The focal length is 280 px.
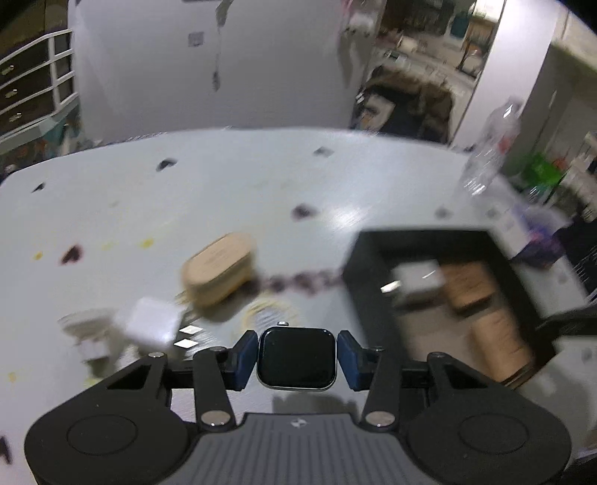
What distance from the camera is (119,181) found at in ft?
1.077

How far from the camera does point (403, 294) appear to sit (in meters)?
0.259

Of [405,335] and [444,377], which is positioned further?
[405,335]

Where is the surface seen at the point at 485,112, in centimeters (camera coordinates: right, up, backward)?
(125.3, 106.4, -130.6)

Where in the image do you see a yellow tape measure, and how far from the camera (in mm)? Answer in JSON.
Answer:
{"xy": [271, 312], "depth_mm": 229}

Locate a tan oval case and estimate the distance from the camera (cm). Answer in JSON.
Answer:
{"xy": [218, 271], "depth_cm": 21.9}

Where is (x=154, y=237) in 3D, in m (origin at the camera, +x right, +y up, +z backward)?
(-0.159, 0.040, -0.279)

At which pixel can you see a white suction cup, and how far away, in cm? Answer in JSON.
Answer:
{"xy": [80, 328], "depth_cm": 16.4}

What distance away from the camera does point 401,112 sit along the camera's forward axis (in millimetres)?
975

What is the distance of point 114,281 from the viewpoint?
0.237 meters

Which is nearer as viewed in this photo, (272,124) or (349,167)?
(349,167)

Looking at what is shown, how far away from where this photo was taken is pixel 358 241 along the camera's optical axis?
0.773 feet

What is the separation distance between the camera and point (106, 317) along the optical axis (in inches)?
7.13

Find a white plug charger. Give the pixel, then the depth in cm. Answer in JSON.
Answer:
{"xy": [151, 325], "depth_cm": 19.3}

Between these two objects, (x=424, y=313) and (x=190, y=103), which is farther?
(x=190, y=103)

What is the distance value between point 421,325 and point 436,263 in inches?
3.05

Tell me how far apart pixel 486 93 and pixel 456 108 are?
0.315 metres

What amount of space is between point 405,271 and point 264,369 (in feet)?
0.618

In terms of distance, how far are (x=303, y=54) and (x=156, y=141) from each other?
0.754 meters

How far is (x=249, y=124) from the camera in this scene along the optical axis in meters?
0.986

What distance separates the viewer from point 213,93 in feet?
2.776
